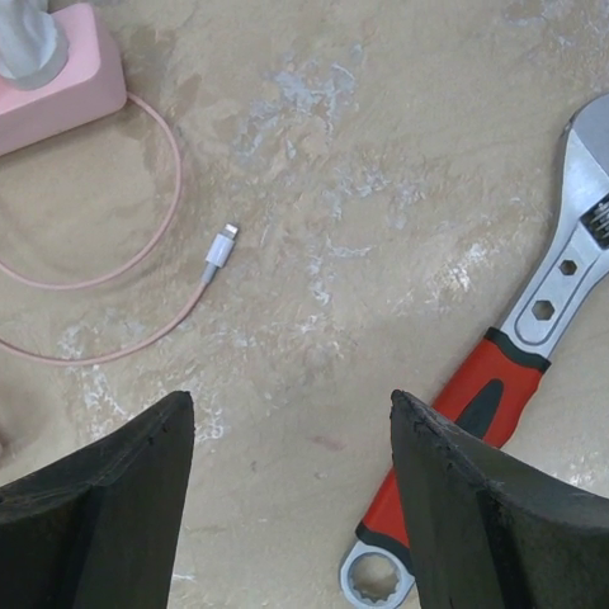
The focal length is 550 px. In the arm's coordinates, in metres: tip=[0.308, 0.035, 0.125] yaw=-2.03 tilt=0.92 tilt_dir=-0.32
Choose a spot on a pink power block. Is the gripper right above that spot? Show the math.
Pink power block: pixel (32, 114)
Where the gripper would land: (335, 391)
Gap right in the picture ≈ -0.133 m
Gap up in the picture ≈ 0.124 m
Picture right, in the arm's axes = (cos(yaw), sin(yaw)) = (cos(-2.03), sin(-2.03)) = (-0.443, -0.896)
Picture up, in the arm's axes = (-sin(yaw), cos(yaw)) = (0.896, -0.443)
Move = gap right × picture right + gap up × picture up = -0.133 × (-0.443, -0.896) + 0.124 × (0.896, -0.443) = (0.170, 0.064) m
Target = tip + move = (0.308, 0.035) + (0.170, 0.064) = (0.478, 0.099) m
Length of the move = √(0.170² + 0.064²) = 0.182 m
Lined up (within 0.02 m)? 0.182 ≥ 0.02, so no
